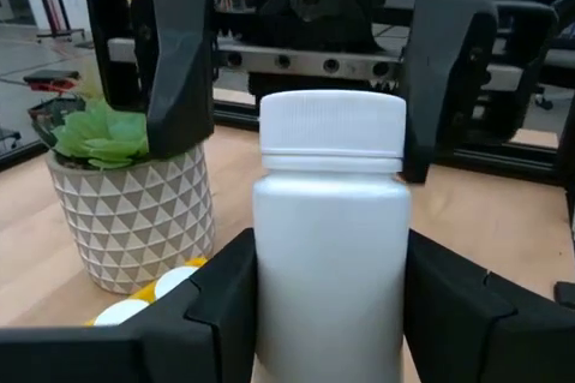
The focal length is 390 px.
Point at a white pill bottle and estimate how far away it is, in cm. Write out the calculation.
Pixel: (331, 227)
Edges: (255, 236), (407, 236)
Span in the image = 407 − 255 = 152 px
True span ≈ 3.4 cm
Depth = focal length × true span ÷ span in the image = 390 × 3.4 ÷ 152 = 8.7 cm
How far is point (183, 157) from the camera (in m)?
0.320
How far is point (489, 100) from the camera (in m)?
0.166
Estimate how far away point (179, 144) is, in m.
0.108
